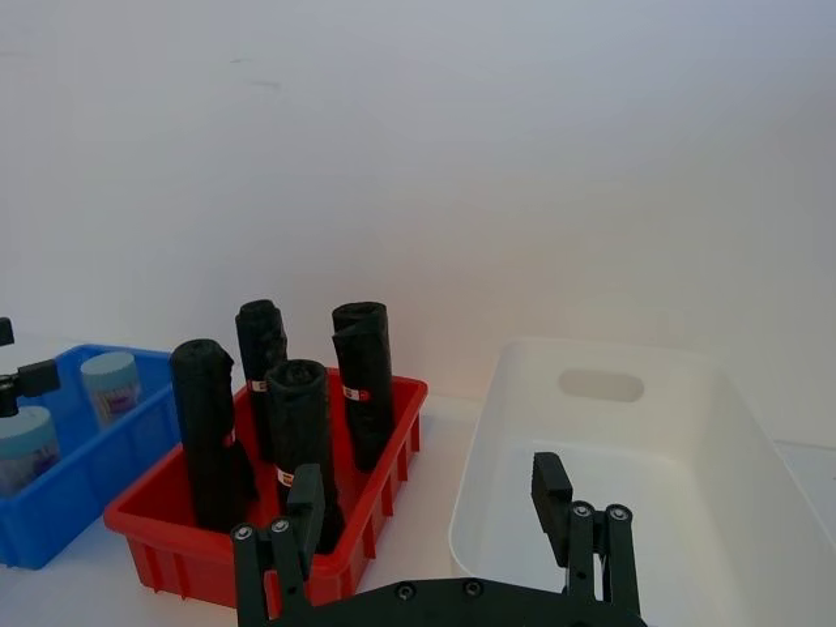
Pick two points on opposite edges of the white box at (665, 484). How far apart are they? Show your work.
Physical span ≈ 20.4 cm
Endpoints: (639, 589), (699, 356)
Span in the image = √((699 - 639)² + (589 - 356)²) = 241 px
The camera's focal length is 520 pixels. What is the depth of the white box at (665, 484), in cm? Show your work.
Distance = focal length × physical span / span in the image = 520 × 20.4 / 241 = 44.0 cm
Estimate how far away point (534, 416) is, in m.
0.516
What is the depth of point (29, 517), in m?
0.371
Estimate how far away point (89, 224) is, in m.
0.678
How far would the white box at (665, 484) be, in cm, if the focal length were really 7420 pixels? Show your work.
Distance = focal length × physical span / span in the image = 7420 × 20.4 / 241 = 628.1 cm
